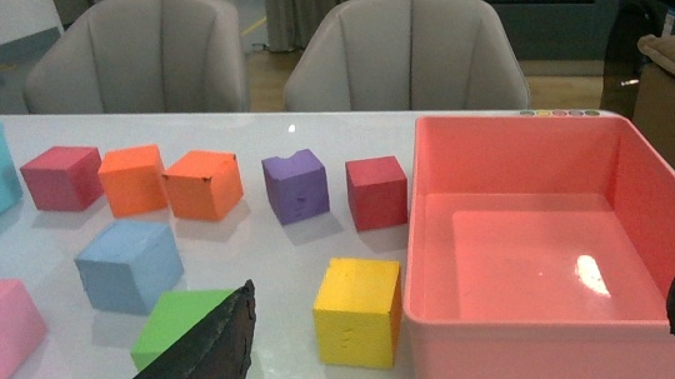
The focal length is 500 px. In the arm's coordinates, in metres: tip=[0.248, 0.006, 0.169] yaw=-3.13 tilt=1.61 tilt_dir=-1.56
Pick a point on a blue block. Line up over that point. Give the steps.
Blue block: at (129, 265)
Spot straight below the gripper: below the image
Offset right in the image: about -0.248 m
Offset up in the image: about 0.264 m
Image right, in the arm's axes = (cos(yaw), sin(yaw)) = (cos(-3.13), sin(-3.13)) = (-1.000, -0.012)
Image up, in the arm's axes = (-sin(yaw), cos(yaw)) = (0.012, -1.000)
Move = offset right * image right + offset up * image up = -0.248 * (-1.000, -0.012) + 0.264 * (0.012, -1.000) = (0.251, -0.261) m
Goal = tip + move = (0.248, 0.006) + (0.251, -0.261) = (0.499, -0.255) m
Distance to move = sqrt(0.251^2 + (-0.261)^2) = 0.362 m
Lined up before moving (within 0.02 m)? 0.362 >= 0.02, so no
